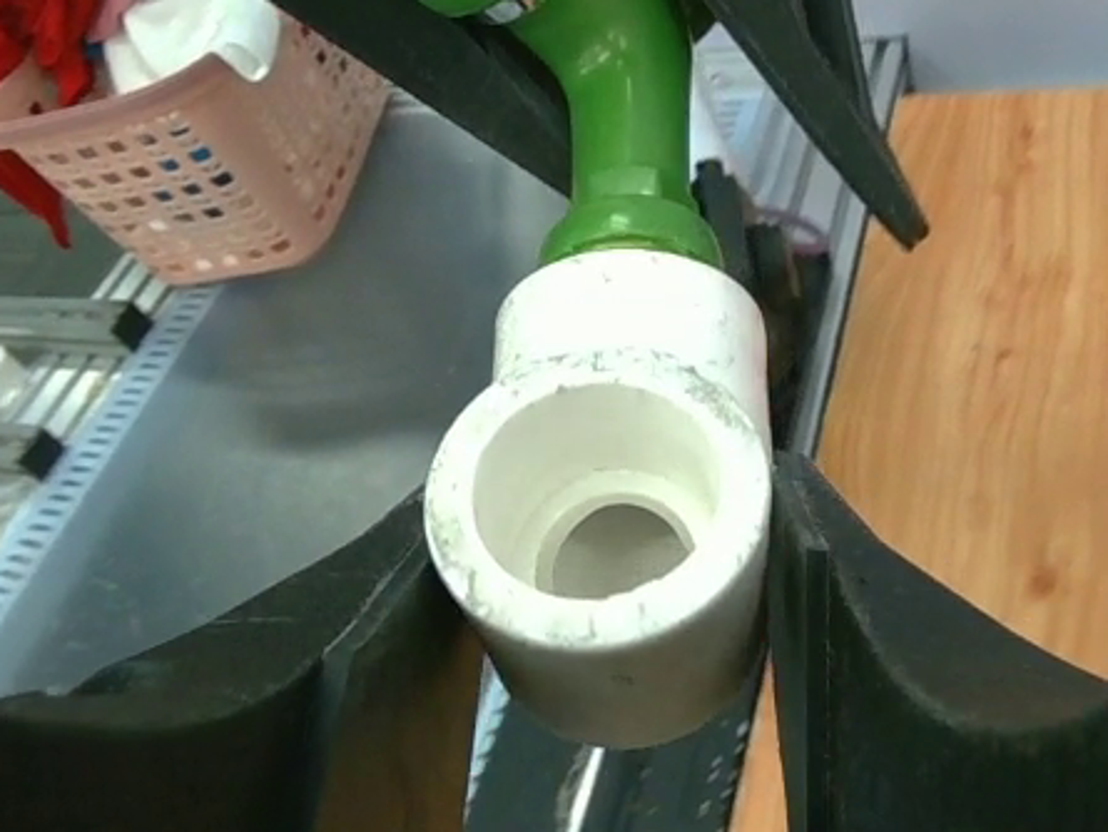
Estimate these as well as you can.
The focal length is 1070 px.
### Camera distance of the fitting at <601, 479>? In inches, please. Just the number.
4.7

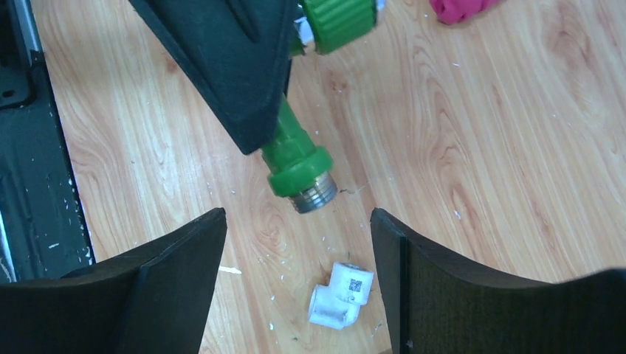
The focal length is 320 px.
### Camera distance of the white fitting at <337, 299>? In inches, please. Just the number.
10.8

